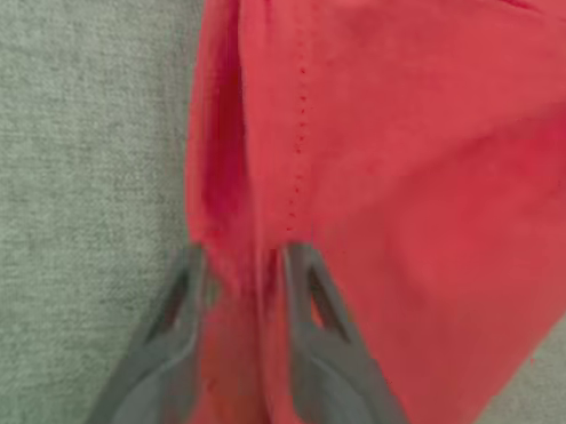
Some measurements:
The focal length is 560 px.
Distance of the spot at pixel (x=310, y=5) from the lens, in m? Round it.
0.11

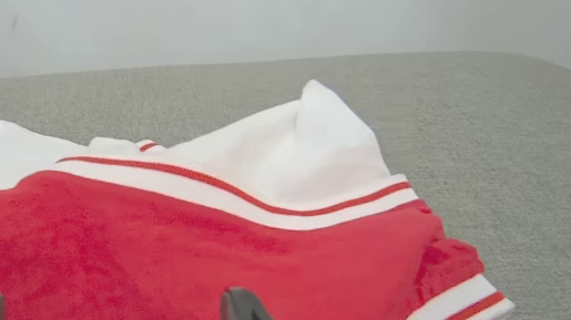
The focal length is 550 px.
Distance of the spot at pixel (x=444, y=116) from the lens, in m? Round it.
0.39

